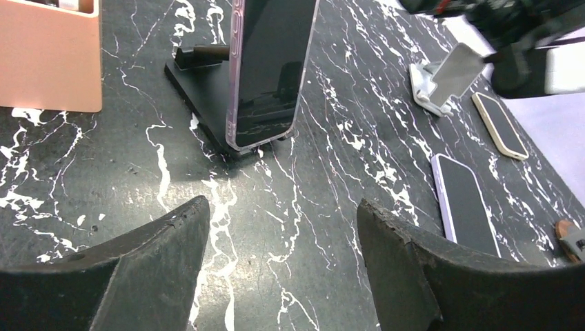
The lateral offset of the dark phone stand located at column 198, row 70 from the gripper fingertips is 0.088 meters to the left.
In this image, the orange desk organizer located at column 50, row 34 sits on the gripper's left.
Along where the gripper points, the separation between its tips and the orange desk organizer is 0.091 meters.
